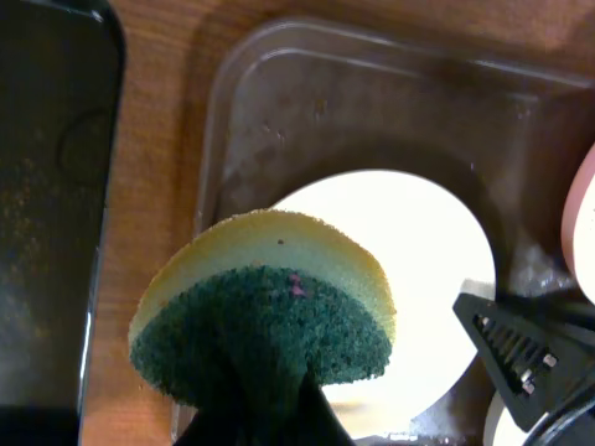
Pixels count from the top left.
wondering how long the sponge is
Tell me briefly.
Roughly 0.057 metres.
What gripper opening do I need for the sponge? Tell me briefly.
Maybe 0.039 metres.
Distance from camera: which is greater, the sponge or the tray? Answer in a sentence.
The tray is deeper.
